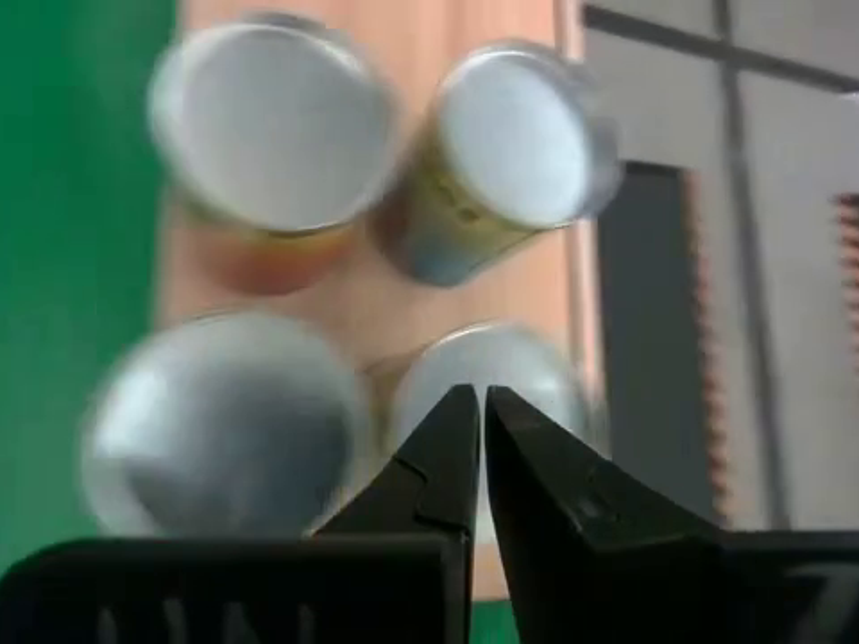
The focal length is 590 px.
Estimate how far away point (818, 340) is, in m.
1.552
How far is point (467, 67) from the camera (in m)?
0.194
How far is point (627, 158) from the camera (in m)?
1.423
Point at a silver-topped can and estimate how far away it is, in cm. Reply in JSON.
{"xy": [514, 172], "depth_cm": 19.6}
